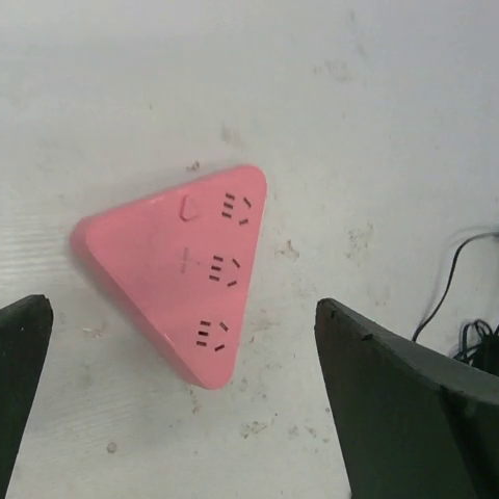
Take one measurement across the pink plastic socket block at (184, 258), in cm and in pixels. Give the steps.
Real size ≈ 12.6 cm
Opposite edges: (161, 192), (227, 381)
Apparent size = √((227 − 161)² + (381 − 192)²) = 200 px
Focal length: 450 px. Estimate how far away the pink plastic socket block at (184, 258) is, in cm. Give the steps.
Distance from the camera = focal length × real size ÷ apparent size = 450 × 12.6 ÷ 200 = 28.4 cm
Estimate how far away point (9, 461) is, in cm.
12.0
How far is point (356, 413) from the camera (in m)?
0.111
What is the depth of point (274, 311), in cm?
33.8
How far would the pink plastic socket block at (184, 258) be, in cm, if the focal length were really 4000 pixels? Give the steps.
Distance from the camera = focal length × real size ÷ apparent size = 4000 × 12.6 ÷ 200 = 252.0 cm
